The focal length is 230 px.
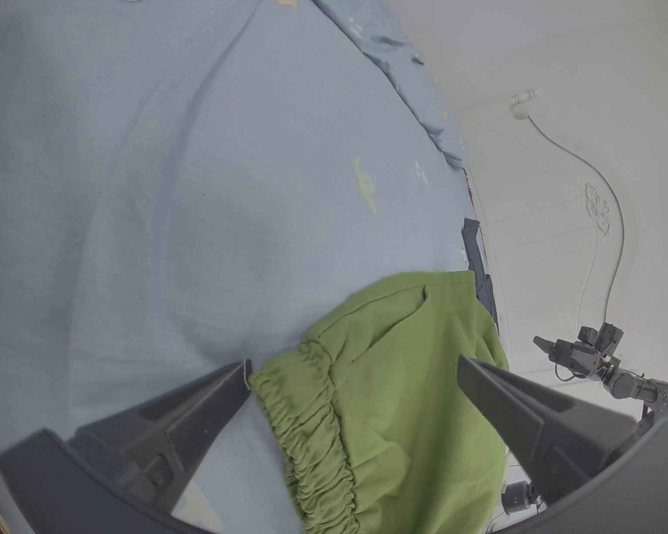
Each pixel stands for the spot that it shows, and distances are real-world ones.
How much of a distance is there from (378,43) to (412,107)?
17.3cm

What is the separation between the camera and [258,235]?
9.6cm

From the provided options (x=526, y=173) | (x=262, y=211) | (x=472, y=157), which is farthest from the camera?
(x=472, y=157)

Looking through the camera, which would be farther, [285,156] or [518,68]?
[518,68]

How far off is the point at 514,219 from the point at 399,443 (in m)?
1.052

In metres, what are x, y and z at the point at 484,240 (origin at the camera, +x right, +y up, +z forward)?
(0.670, 0.111, 0.877)

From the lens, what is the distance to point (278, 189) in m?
0.109

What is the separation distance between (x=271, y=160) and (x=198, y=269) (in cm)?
6.7

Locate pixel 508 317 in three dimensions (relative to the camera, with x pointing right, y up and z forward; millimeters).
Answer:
(722, -225, 775)

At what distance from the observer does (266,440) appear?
0.073 metres

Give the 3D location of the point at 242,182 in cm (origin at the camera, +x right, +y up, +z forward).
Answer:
(-4.2, 3.7, 9.4)

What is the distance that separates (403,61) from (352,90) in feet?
0.960

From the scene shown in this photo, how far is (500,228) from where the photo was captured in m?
0.831

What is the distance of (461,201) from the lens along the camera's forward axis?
2.024 feet

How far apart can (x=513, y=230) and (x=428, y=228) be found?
2.719 ft

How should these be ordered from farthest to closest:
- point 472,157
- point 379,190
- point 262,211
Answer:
point 472,157, point 379,190, point 262,211

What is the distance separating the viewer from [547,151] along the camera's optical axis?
67.6 centimetres

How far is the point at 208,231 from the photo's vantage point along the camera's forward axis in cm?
7.9

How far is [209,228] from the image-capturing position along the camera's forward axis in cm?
8.0

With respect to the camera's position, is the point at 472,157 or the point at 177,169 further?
the point at 472,157

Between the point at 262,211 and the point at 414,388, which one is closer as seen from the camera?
the point at 262,211

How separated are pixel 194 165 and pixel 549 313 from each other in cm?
110.2

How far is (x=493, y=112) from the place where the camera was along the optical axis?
2.824ft
